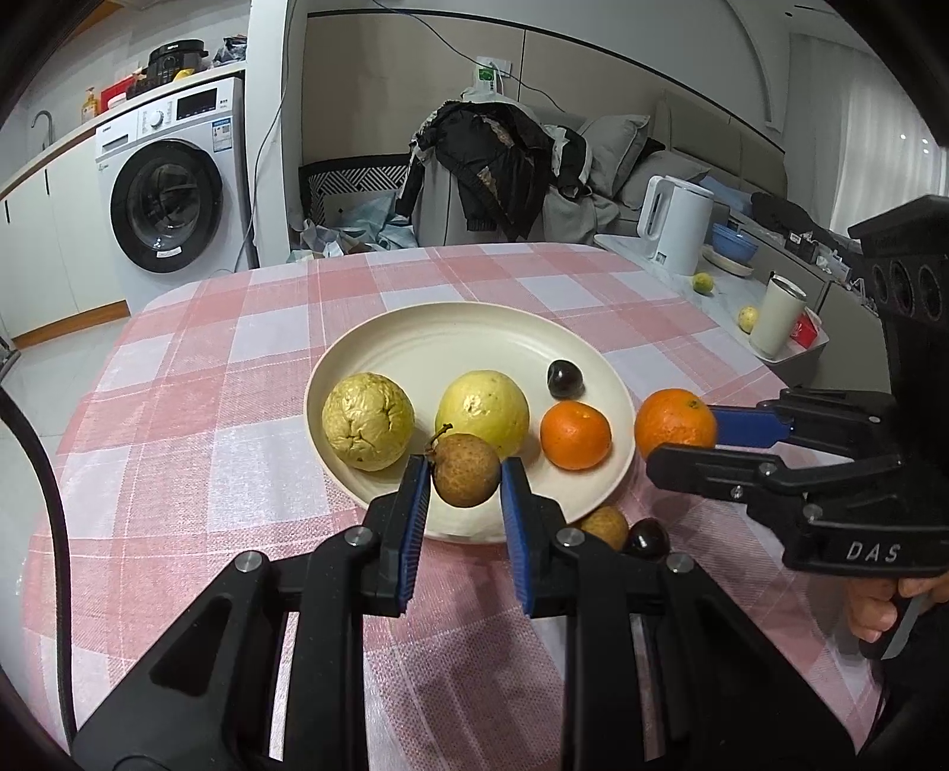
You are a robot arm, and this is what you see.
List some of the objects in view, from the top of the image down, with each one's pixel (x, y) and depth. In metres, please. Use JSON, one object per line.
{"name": "gray pillow", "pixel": [615, 143], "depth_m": 1.198}
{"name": "black jacket", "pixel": [499, 158], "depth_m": 0.881}
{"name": "gray pillow", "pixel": [632, 194], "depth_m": 1.303}
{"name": "white electric kettle", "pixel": [675, 215], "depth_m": 0.691}
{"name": "blue plastic bowl", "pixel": [727, 242], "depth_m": 0.841}
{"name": "cream plate", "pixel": [735, 268], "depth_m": 0.843}
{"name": "cream plate", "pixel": [423, 348], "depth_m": 0.268}
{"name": "dark cherry", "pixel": [564, 378], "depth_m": 0.233}
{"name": "dark cherry", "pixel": [647, 539], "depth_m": 0.145}

